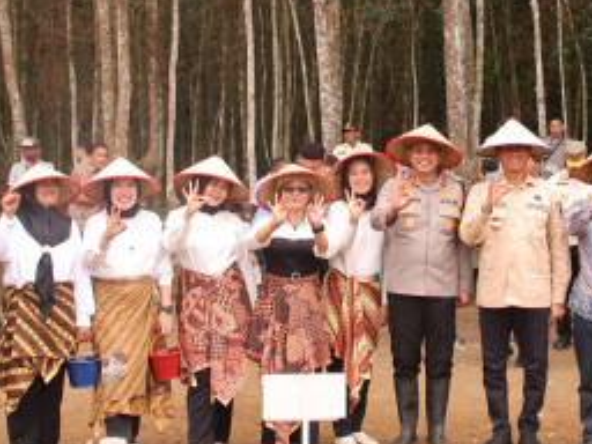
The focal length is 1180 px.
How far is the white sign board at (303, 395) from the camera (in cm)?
468.0
